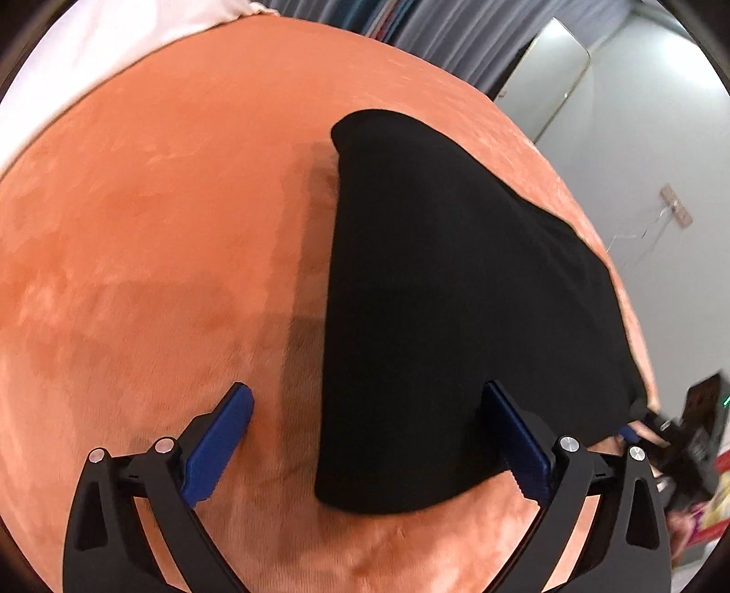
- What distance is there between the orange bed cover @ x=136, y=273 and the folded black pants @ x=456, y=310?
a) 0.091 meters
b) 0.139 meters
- b) 0.139 meters
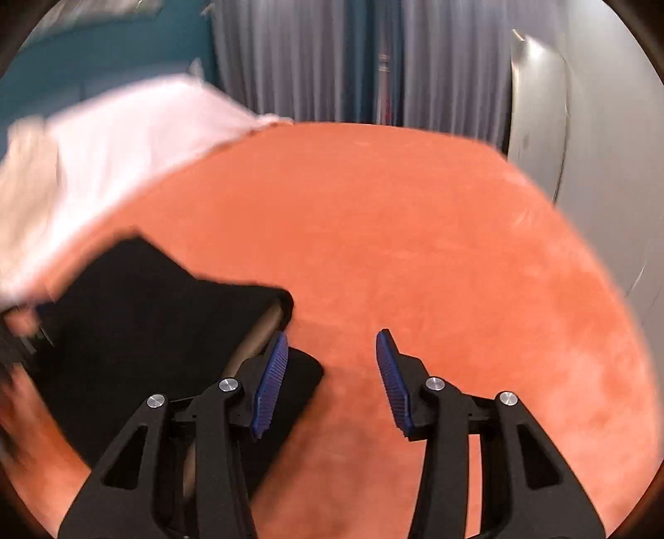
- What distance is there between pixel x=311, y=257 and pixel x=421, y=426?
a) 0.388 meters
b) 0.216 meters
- b) 0.216 meters
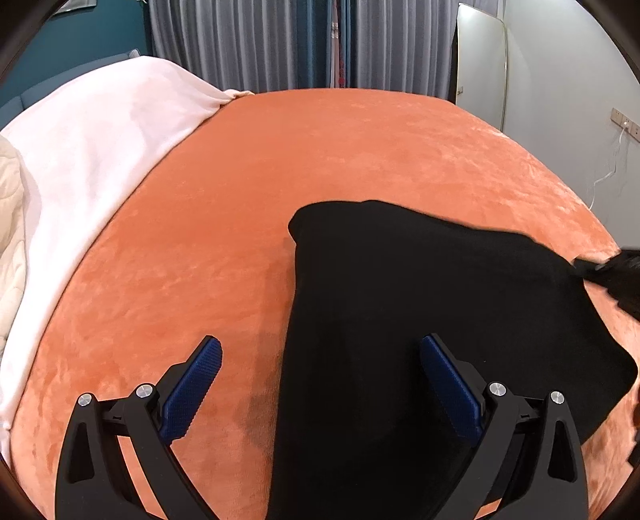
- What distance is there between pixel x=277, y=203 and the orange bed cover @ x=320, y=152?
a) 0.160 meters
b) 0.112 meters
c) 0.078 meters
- a) 0.160 meters
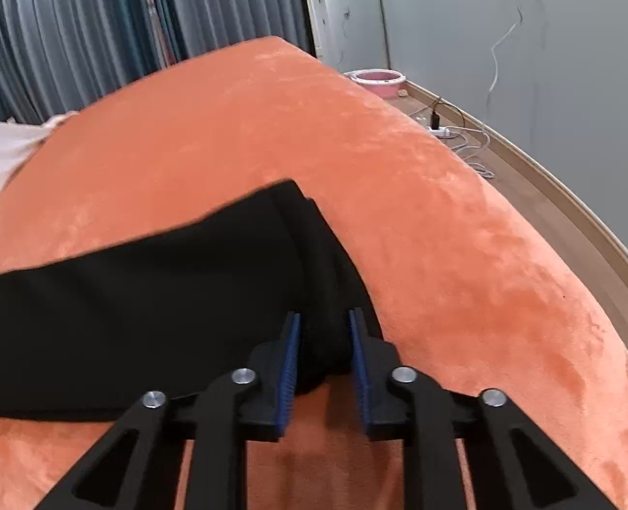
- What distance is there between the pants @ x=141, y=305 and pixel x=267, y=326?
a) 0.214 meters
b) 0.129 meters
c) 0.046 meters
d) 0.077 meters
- d) 0.077 meters
